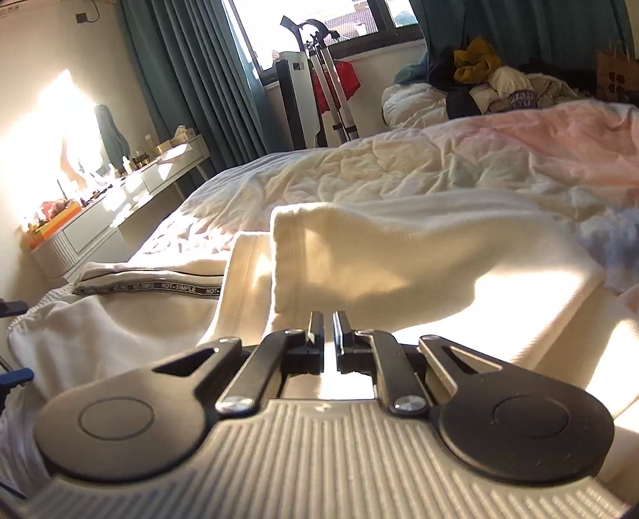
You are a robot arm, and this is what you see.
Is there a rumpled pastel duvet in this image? Yep.
